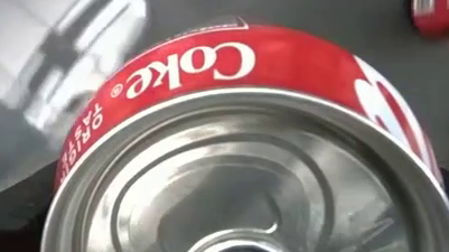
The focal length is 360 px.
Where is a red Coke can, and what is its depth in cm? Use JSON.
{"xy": [208, 96], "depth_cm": 6.0}
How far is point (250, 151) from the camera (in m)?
0.068
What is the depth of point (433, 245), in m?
0.068
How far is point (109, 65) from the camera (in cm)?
31.2
